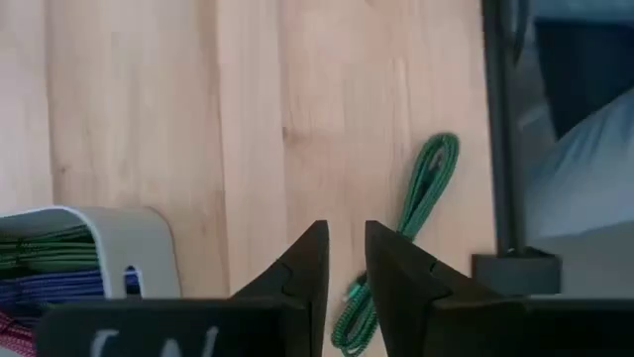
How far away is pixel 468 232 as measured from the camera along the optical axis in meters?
0.24

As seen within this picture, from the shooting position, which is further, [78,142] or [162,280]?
[78,142]

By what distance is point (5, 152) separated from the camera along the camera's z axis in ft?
0.82

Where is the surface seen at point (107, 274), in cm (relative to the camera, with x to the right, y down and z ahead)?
(-11.6, 5.0, 17.3)

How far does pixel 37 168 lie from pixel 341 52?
0.26 m

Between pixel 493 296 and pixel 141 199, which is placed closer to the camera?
pixel 493 296

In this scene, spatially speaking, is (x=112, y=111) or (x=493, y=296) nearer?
(x=493, y=296)

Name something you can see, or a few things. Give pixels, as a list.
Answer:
- coiled green cable (416, 214)

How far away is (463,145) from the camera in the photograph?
238 millimetres

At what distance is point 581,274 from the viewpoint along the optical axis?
24.8 cm

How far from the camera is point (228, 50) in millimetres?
245

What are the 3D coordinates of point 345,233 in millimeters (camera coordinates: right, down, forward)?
(19, 39, 242)

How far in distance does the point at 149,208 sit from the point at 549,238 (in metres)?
0.31

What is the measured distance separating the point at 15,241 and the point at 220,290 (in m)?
0.15

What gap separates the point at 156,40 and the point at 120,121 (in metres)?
0.07

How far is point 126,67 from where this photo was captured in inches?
9.74

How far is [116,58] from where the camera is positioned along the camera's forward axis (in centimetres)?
24.8

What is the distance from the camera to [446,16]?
0.783 ft
